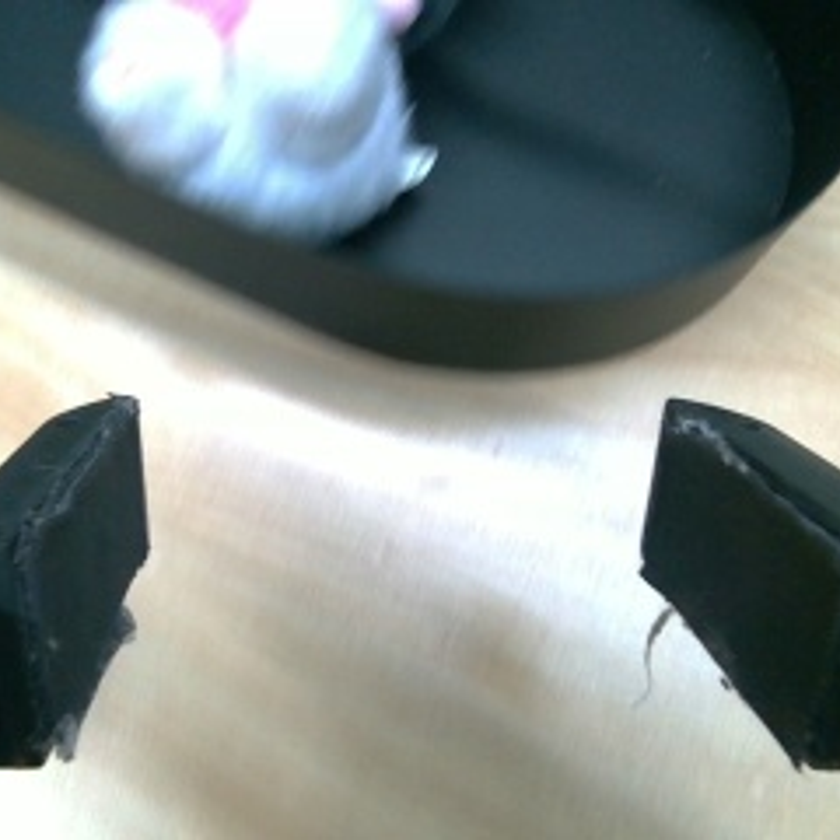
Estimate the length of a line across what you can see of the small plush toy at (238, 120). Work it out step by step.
Actual size ~ 5.6 cm
Endpoints: (92, 120), (407, 120)
Size in pixels = 407 - 92 = 315 px
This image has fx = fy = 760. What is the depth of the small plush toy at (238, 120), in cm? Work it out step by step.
Depth = focal length * actual size / size in pixels = 760 * 5.6 / 315 = 13.5 cm
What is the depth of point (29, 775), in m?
0.12
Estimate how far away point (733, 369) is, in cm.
15.0
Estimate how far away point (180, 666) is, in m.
0.13
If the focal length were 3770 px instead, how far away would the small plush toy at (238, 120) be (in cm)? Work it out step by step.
Depth = focal length * actual size / size in pixels = 3770 * 5.6 / 315 = 67.0 cm
